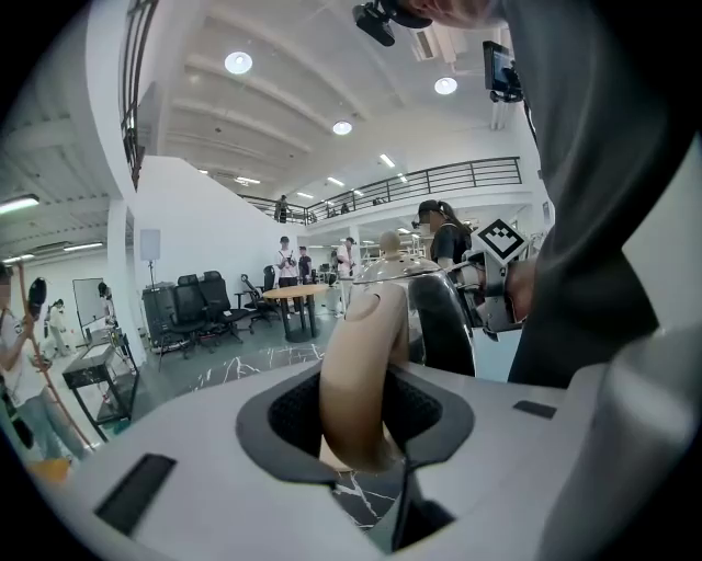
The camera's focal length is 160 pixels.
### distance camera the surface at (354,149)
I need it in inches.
201.9 inches.

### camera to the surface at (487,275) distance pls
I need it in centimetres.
18.7 centimetres.

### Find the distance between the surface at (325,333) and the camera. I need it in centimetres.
258.2 centimetres.

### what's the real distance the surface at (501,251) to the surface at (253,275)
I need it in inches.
170.1 inches.

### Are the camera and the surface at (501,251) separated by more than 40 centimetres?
Nope.

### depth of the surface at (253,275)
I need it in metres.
3.654 metres.

